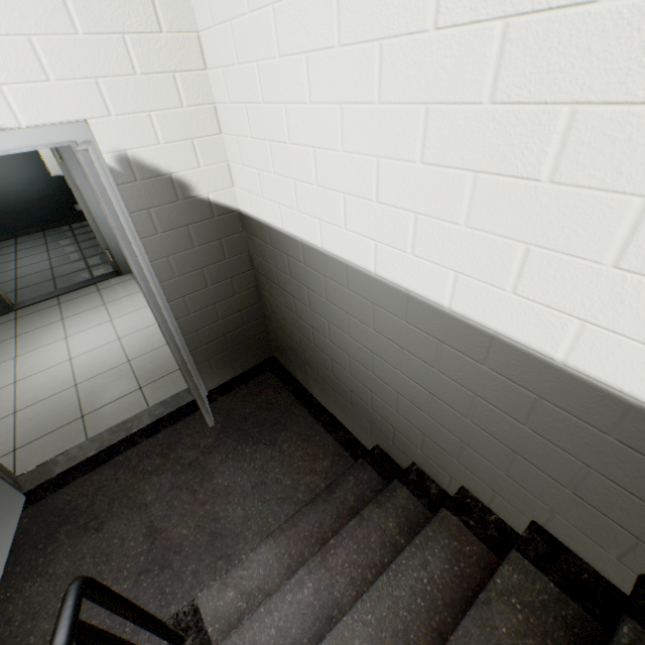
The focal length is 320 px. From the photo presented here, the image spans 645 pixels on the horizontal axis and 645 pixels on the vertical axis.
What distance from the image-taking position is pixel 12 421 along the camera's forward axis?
9.56ft

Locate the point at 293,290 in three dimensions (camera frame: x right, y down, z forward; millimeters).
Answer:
(-204, -226, 2291)

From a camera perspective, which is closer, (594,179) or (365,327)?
(594,179)

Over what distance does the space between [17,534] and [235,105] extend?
3.08 metres

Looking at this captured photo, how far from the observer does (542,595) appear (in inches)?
46.5

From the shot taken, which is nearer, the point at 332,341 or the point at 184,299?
the point at 332,341

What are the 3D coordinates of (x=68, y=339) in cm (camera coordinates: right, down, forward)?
(-304, 20, 385)

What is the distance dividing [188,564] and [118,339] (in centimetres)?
274

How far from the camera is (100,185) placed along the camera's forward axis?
154 cm

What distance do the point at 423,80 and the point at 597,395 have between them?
107 cm

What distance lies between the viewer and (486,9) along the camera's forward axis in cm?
77

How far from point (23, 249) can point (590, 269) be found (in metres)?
8.64

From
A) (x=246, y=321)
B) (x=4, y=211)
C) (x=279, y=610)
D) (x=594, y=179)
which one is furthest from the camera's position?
(x=4, y=211)

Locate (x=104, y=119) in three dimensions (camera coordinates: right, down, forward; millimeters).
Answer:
(-1179, -1097, 1742)

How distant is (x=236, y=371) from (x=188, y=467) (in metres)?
0.94

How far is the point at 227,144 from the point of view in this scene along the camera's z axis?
84.3 inches

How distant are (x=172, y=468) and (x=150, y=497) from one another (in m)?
0.23

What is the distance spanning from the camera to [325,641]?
1.25m

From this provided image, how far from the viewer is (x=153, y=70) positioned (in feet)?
5.83

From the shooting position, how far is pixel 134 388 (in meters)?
3.13

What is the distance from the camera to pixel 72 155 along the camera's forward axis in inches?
159

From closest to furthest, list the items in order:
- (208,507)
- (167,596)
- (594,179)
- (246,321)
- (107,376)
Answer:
(594,179) < (167,596) < (208,507) < (246,321) < (107,376)

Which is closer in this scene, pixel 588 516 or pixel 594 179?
pixel 594 179
